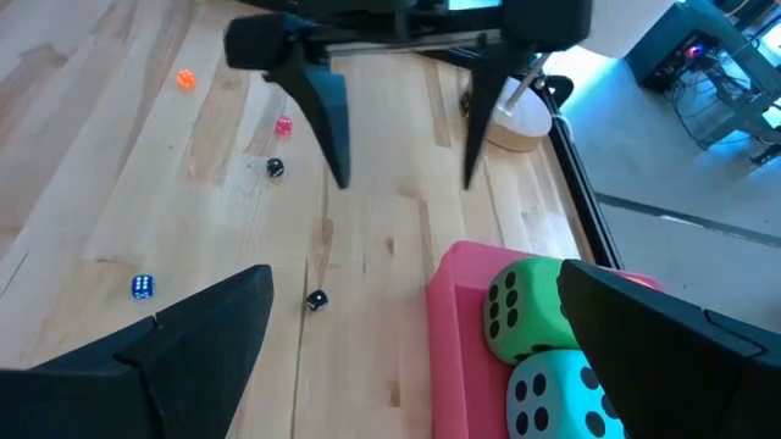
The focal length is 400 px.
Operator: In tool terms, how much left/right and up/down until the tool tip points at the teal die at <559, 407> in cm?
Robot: The offset is 11.5 centimeters to the right and 17.7 centimeters down.
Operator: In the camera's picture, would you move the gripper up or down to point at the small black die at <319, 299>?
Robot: I'd say down.
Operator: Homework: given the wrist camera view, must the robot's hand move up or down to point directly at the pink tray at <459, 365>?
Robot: Down, in the camera frame.
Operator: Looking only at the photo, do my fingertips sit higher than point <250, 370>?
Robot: Yes.
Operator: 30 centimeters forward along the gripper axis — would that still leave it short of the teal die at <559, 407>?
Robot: no
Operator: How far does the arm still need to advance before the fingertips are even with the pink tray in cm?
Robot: 14.0 centimeters.
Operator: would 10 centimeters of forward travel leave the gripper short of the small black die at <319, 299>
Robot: yes
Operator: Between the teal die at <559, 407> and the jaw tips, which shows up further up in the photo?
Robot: In the photo, the jaw tips appear further up.
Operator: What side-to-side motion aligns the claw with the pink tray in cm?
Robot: My estimate is 4.2 centimeters to the right.
